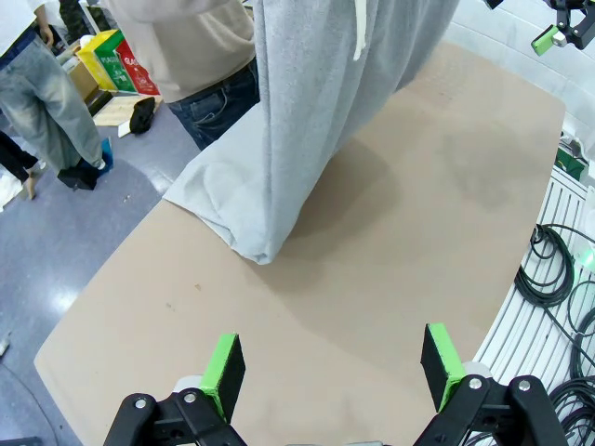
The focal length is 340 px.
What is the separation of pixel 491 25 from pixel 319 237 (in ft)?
5.459

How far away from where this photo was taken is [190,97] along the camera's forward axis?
2.455ft

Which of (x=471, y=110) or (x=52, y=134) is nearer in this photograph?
(x=471, y=110)

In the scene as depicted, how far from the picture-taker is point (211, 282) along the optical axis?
521mm

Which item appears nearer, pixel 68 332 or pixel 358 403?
pixel 358 403

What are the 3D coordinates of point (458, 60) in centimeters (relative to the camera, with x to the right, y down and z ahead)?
(39.6, -40.3, 68.0)

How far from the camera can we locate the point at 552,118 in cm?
57.7

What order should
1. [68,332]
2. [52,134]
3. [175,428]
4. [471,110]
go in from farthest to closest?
1. [52,134]
2. [471,110]
3. [68,332]
4. [175,428]

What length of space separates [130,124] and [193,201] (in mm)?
1801

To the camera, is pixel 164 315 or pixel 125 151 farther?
pixel 125 151

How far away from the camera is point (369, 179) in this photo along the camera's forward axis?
563 millimetres

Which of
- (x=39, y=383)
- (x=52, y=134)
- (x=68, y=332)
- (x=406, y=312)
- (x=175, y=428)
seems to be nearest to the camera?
(x=175, y=428)

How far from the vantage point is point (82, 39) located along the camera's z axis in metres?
2.150

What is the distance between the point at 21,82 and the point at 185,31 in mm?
1414

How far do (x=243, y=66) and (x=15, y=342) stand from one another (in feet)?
6.610

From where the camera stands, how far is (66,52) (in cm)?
229.0

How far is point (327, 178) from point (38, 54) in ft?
5.689

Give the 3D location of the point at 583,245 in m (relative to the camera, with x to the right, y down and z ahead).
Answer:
(0.675, 0.044, 0.580)

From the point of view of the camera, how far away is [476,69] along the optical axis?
2.169 ft

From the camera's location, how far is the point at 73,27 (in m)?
2.434

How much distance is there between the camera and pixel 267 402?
42.7 cm

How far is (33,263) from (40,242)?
0.487 feet

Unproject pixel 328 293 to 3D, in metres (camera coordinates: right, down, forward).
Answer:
(0.048, 0.097, 0.488)
